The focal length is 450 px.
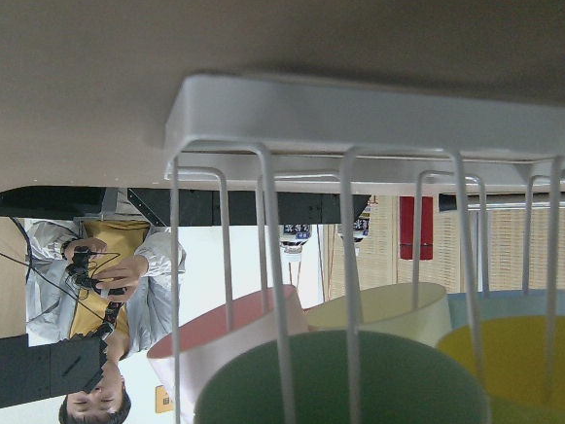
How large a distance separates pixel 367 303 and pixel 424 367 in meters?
0.120

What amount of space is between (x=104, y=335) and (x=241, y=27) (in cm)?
118.8

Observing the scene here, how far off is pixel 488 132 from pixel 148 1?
0.095 metres

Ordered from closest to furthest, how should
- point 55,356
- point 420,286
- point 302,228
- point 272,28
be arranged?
1. point 272,28
2. point 420,286
3. point 302,228
4. point 55,356

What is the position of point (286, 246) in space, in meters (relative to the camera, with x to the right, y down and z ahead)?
(0.006, 0.058, 0.758)

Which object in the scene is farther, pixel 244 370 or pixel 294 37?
pixel 244 370

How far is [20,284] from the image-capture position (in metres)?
0.957

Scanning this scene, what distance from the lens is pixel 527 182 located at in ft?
0.903

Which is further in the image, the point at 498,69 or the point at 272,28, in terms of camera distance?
the point at 498,69

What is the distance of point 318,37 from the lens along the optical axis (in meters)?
0.083

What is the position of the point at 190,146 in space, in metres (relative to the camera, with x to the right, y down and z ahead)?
(-0.040, -0.028, 0.194)

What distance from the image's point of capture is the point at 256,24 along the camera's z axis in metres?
0.077

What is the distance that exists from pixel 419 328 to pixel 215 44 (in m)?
0.161

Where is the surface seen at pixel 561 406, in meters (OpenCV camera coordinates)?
(0.088, 0.061, 0.142)

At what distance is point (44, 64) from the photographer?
0.315 ft

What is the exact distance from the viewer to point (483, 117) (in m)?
0.123

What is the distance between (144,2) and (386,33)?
0.135 feet

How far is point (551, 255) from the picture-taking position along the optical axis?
6.47 inches

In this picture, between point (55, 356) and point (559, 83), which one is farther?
point (55, 356)

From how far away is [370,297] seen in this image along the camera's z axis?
26.4 cm

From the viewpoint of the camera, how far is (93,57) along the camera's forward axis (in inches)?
3.62

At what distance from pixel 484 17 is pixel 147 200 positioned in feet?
1.617

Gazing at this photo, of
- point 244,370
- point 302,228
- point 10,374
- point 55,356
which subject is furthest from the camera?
point 55,356
